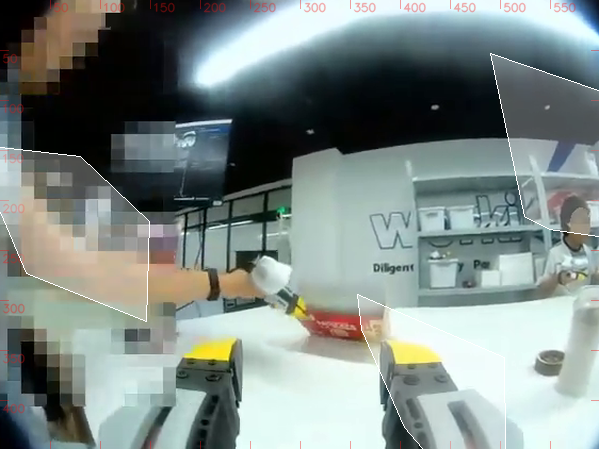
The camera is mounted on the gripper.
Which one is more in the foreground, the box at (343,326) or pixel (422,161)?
The box at (343,326)
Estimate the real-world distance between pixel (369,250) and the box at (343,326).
~2.39 metres
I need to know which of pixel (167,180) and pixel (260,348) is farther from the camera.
Pixel (167,180)
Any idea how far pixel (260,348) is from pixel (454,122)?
~2.99 metres
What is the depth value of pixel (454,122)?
~2.09 metres
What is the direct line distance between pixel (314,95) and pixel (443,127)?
~1.64 metres
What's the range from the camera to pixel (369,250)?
~2.79 metres
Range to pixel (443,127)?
~2.21 metres
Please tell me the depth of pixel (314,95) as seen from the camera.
~2.13 metres
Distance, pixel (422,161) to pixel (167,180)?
~2.88 metres
